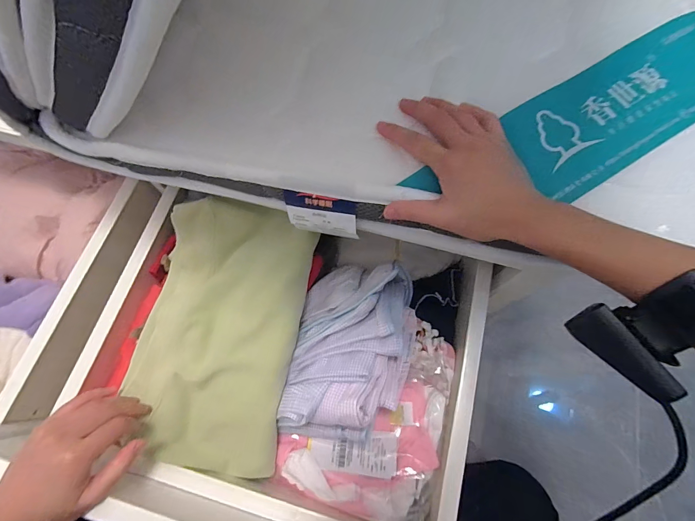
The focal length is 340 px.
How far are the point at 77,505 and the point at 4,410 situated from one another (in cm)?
19.5

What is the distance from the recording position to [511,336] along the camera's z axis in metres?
0.737

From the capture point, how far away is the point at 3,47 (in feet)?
0.767

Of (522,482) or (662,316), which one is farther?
(522,482)

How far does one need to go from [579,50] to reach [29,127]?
54.8cm

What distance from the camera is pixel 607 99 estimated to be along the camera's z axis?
318 millimetres

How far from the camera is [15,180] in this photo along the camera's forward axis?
520 mm

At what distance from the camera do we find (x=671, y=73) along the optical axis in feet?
1.072

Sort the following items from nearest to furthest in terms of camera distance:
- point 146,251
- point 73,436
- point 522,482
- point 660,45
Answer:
point 73,436 < point 660,45 < point 146,251 < point 522,482

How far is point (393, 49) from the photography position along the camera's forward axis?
0.359 meters

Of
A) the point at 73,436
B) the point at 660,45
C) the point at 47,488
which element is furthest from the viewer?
the point at 660,45

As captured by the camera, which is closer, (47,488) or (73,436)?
(47,488)

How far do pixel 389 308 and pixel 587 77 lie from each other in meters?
0.300

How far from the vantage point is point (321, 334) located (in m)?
0.408

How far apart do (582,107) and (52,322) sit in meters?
0.622

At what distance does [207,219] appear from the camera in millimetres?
437

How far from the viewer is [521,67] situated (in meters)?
0.338

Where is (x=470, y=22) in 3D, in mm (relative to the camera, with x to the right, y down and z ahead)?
(130, -252, 363)

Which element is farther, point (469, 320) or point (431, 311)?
point (431, 311)

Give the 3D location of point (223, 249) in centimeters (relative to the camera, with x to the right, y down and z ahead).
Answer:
(-15.7, -1.3, 43.4)

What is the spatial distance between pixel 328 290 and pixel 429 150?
0.223m

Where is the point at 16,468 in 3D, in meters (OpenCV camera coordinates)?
(-0.278, 0.175, 0.287)

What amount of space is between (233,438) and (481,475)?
40.0cm
